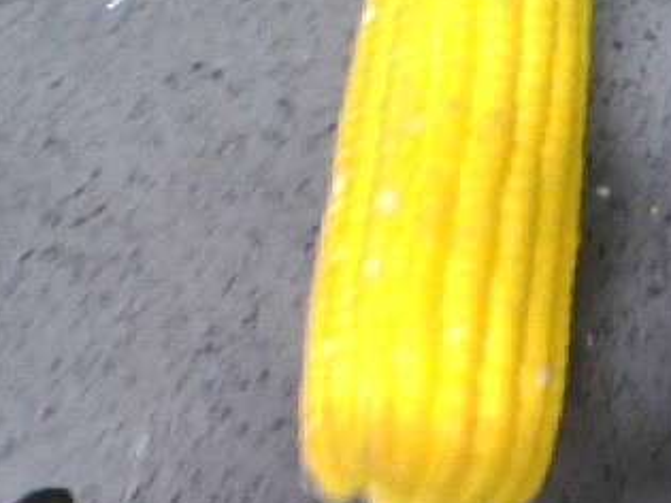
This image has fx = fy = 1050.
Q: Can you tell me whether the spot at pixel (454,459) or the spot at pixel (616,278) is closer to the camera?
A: the spot at pixel (454,459)
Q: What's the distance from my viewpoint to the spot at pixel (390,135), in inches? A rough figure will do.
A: about 8 inches
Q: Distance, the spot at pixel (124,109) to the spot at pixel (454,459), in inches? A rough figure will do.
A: about 5 inches
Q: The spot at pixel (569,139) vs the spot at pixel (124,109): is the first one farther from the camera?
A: no
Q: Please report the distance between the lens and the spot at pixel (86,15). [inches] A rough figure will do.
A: about 10 inches
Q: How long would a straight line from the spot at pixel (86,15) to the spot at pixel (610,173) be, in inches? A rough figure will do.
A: about 5 inches
